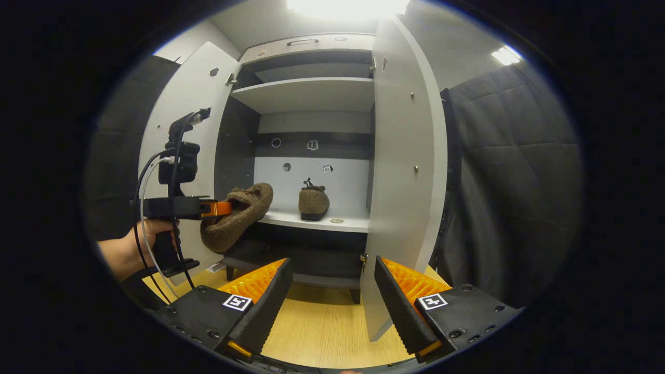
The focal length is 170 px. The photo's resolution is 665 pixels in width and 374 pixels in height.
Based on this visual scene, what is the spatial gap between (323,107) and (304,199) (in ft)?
1.45

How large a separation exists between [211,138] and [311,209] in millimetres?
392

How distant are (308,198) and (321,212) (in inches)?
2.22

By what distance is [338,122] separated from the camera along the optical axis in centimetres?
63.1

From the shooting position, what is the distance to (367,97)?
47.0 cm

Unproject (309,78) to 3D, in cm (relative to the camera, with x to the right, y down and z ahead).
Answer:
(-6.9, -38.1, 38.3)

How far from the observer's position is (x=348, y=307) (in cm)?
39.8

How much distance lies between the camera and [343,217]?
0.49 meters

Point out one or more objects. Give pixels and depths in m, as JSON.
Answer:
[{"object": "higher shelf", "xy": [306, 93], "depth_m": 0.467}, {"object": "slipper", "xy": [236, 216], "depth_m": 0.269}, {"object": "small round disc", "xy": [336, 221], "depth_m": 0.458}]

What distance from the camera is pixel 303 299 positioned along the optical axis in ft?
1.38

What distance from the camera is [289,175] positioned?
681mm

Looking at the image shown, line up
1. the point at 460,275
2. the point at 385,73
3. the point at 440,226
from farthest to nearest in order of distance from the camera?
the point at 440,226
the point at 460,275
the point at 385,73

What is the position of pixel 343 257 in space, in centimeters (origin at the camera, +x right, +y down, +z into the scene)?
(3.5, 26.8, 54.4)

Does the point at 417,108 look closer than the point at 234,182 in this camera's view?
Yes

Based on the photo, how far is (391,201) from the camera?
241mm

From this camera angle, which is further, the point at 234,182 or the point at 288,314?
the point at 234,182

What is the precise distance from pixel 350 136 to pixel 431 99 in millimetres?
543

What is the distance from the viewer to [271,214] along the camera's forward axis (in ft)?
1.53
